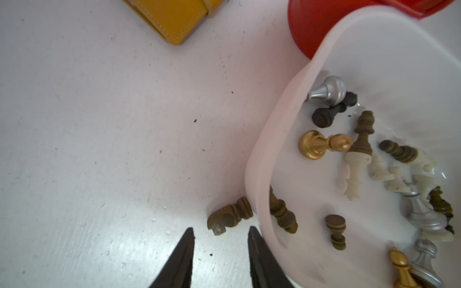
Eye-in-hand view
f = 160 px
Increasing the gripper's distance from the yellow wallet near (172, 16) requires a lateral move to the right.
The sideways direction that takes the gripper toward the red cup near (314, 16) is right.
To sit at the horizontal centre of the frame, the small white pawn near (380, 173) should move left.
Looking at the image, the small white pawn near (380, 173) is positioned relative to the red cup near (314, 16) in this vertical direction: down.
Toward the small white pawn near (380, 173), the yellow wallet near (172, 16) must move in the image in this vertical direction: down.
